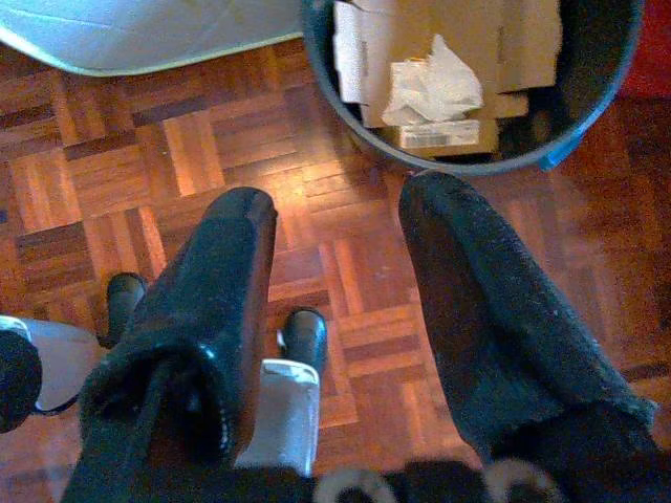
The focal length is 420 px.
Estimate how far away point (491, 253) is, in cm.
6.5
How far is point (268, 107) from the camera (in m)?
0.681
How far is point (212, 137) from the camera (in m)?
0.691
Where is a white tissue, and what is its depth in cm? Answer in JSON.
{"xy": [434, 89], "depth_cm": 51.7}
